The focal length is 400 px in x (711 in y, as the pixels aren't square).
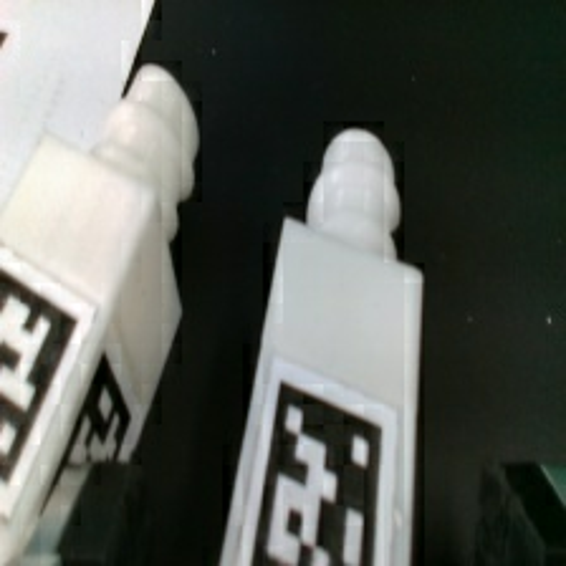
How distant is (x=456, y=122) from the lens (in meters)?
0.142

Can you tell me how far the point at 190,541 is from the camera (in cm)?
9.5

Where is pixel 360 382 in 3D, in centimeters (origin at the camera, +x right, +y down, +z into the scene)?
(1.4, 1.1, 7.6)

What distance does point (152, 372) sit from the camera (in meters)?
0.100

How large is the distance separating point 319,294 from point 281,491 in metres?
0.024

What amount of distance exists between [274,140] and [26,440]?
0.089m

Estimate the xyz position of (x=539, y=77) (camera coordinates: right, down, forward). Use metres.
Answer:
(0.096, -0.043, 0.152)

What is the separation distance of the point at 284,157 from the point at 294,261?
5.4cm

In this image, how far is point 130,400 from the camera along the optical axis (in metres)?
0.092

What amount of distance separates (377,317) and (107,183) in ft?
0.198

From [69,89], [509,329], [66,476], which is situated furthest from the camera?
[69,89]

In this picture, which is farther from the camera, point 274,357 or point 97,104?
point 97,104

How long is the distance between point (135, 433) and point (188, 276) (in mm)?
31

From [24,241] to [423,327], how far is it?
3.95 inches

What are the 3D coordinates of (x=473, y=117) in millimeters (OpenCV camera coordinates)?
(67, -32, 143)

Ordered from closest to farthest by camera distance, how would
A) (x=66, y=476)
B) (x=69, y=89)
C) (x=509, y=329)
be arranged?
1. (x=66, y=476)
2. (x=509, y=329)
3. (x=69, y=89)

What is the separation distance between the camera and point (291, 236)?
0.283 feet

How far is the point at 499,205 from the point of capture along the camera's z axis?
0.430 feet

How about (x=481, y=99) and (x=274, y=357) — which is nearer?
(x=274, y=357)

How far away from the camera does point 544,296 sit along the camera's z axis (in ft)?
0.396

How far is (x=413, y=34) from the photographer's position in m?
0.156

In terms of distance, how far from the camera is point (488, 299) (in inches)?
4.71

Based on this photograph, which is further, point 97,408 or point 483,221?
point 483,221
